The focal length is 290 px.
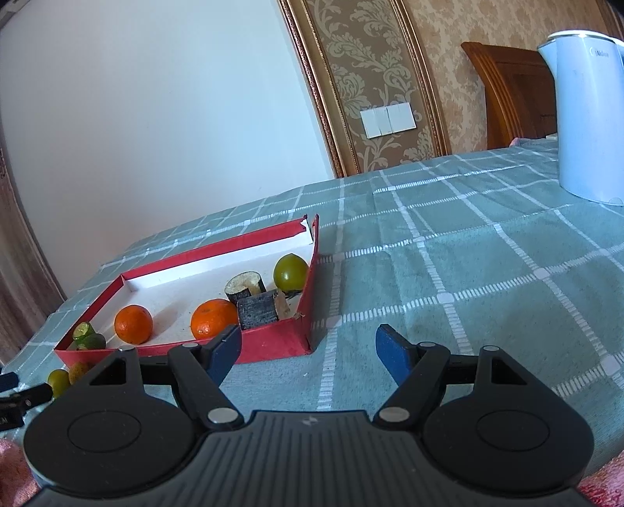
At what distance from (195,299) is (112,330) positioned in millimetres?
132

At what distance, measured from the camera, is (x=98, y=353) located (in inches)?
8.61

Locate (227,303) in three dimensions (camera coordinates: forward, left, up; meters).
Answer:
(0.235, 0.068, -0.035)

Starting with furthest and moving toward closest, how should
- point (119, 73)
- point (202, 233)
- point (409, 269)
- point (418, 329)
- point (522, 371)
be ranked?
point (119, 73)
point (202, 233)
point (409, 269)
point (418, 329)
point (522, 371)

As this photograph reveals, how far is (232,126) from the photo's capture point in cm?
84.4

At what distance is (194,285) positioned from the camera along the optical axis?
1.164 ft

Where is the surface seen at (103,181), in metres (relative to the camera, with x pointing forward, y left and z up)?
(0.828, 0.732, 0.283)

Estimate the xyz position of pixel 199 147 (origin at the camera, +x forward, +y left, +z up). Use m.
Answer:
(0.852, 0.354, 0.368)

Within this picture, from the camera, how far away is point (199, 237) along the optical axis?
571 millimetres

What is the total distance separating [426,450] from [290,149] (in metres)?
0.95

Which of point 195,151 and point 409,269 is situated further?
point 195,151

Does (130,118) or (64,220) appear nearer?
(130,118)

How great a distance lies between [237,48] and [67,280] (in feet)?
3.69

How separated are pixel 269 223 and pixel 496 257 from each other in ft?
1.22

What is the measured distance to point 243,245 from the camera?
37.0 centimetres

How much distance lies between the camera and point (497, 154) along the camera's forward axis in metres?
0.52

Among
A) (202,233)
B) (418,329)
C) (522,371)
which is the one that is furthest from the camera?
(202,233)

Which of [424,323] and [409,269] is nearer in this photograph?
[424,323]

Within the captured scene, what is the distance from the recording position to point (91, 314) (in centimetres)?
32.1

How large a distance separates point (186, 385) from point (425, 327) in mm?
167

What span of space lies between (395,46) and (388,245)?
2.645 feet

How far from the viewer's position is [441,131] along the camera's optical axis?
2.793 feet

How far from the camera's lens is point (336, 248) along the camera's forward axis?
34.2 centimetres
